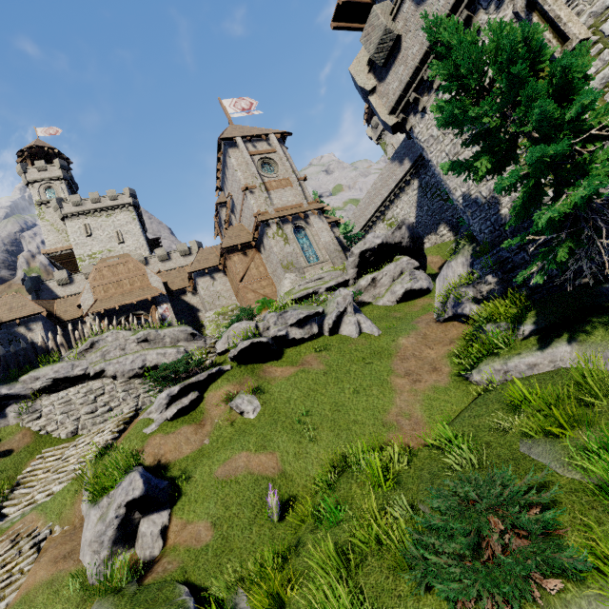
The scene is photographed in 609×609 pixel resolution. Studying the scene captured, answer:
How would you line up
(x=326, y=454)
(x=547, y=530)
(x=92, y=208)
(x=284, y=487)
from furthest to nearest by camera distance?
(x=92, y=208)
(x=326, y=454)
(x=284, y=487)
(x=547, y=530)

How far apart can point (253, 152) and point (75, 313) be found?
71.2ft

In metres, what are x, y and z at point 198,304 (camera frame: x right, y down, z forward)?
(-10.73, -0.05, 30.78)

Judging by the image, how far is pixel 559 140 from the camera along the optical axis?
6.29 meters

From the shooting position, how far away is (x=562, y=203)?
655cm

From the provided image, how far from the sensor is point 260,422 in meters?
10.5

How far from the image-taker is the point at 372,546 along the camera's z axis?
5.38 meters

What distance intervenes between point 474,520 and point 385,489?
11.1 ft

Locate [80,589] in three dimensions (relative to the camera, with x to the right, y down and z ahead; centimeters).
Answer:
(-487, 619, 662)

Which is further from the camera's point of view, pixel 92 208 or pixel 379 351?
pixel 92 208

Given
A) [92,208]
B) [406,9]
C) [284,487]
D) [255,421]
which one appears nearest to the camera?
[284,487]

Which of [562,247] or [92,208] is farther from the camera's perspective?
[92,208]

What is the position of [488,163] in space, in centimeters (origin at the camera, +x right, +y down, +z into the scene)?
(483, -370, 798)

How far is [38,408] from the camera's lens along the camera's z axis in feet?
49.4

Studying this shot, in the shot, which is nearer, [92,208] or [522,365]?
[522,365]

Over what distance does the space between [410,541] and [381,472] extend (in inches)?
99.9

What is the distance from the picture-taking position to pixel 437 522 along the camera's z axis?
4.34m

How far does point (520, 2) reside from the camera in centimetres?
949

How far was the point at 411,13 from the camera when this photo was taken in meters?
12.3

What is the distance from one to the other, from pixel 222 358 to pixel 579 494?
12.5 meters

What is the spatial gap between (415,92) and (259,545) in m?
17.2

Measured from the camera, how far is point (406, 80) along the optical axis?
1329 cm

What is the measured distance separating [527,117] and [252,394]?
1150 centimetres
